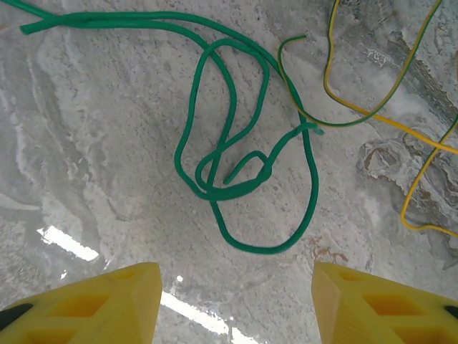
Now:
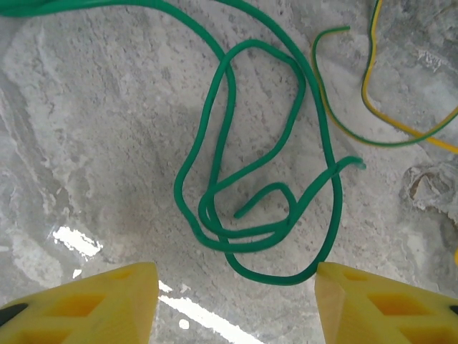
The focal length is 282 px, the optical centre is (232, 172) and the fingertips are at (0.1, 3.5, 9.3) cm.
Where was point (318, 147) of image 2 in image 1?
[290, 126]
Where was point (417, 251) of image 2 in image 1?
[372, 212]
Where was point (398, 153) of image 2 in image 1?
[354, 131]
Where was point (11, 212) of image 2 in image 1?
[41, 178]
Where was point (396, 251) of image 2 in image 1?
[355, 212]
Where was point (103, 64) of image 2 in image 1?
[117, 57]
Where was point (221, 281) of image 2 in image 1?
[213, 237]
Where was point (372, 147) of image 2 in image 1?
[333, 127]
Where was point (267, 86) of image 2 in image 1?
[248, 76]
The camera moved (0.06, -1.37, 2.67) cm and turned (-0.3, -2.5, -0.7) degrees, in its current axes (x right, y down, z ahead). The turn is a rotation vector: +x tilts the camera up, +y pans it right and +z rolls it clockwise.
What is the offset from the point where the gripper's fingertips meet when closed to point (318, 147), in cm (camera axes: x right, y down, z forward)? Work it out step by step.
Same point in image 1: (290, 126)
Lens distortion: small
Without the rotation = (290, 126) rotated by (0.3, 2.5, 0.7) degrees = (304, 125)
Parallax in y = 125 - 147 = -22 px
Pixels from centre = 125 - 172 = -47 px
Depth = (focal length * move down - pixels from centre * move ahead) / parallax = (282 * (-1.37) - (-47) * 2.67) / (-22) = (-386.34 - (-125.49)) / (-22) = -260.85 / (-22) = 11.9 cm
Right of the camera = (x - centre x) * depth / focal length = (318 - 232) * 11.9 / 282 = 3.6 cm
Down from the camera = (y - centre y) * depth / focal length = (147 - 172) * 11.9 / 282 = -1.1 cm
Offset = (right, down, depth) - fingertips = (3.6, -1.1, 11.9) - (0.1, 3.5, 9.3) = (3.5, -4.6, 2.6) cm
Between the fingers? no
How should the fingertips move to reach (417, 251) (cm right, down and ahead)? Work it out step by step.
Same point in image 1: (372, 212)
Lens distortion: small
Without the rotation = (372, 212) rotated by (0.3, 2.5, 0.7) degrees = (387, 213)
Parallax in y = 213 - 251 = -38 px
Pixels from centre = 213 - 172 = 41 px
Depth = (focal length * move down - pixels from centre * move ahead) / parallax = (282 * (-1.37) - 41 * 2.67) / (-38) = (-386.34 - 109.47) / (-38) = -495.81 / (-38) = 13.0 cm
Right of the camera: about 8.7 cm
Down from the camera: about 3.7 cm
Offset = (right, down, depth) - fingertips = (8.7, 3.7, 13.0) - (0.1, 3.5, 9.3) = (8.6, 0.2, 3.7) cm
Between the fingers? no
